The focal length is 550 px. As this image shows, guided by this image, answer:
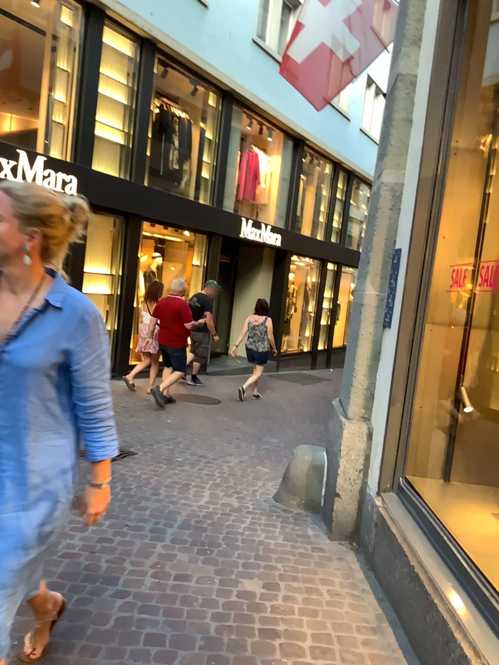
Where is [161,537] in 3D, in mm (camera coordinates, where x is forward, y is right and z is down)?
(3045, -481, 1171)

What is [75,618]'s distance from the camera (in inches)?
88.0

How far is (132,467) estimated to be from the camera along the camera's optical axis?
4.28 meters

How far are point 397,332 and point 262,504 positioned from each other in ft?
5.16

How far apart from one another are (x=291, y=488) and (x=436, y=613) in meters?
1.86

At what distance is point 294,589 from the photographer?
8.57 feet

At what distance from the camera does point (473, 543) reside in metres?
2.22

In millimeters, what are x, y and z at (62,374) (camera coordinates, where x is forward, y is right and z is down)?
(1512, -509, 134)

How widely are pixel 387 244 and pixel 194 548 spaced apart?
78.3 inches

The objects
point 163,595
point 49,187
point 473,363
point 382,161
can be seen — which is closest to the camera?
point 49,187

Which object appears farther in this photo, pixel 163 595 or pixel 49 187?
pixel 163 595

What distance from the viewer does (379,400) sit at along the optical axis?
324 centimetres

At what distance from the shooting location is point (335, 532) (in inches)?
129

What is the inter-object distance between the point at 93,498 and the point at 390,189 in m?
2.41

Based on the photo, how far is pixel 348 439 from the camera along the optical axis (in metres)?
3.29

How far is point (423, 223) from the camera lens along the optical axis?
9.53ft

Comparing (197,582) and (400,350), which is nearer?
(197,582)

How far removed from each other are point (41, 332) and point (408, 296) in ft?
6.67

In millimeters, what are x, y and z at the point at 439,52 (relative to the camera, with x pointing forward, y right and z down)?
(2869, 990, -1419)

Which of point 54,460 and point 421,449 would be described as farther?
point 421,449

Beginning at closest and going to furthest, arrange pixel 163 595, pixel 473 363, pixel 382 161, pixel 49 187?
pixel 49 187, pixel 163 595, pixel 473 363, pixel 382 161

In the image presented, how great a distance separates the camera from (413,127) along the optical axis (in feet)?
9.66

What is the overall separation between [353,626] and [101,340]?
1704 millimetres
